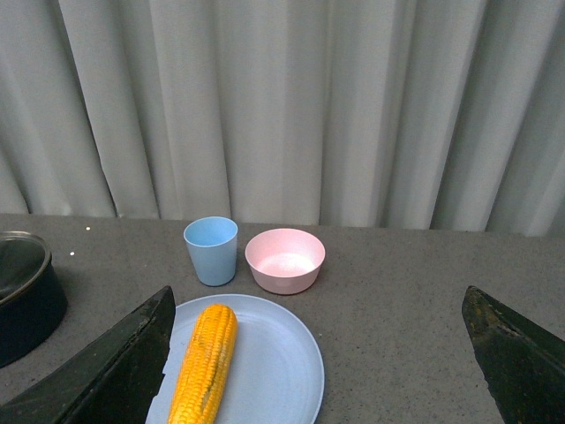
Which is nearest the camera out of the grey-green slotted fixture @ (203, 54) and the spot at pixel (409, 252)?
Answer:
The camera can't see the grey-green slotted fixture from here.
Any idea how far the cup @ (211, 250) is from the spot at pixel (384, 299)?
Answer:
roughly 10 in
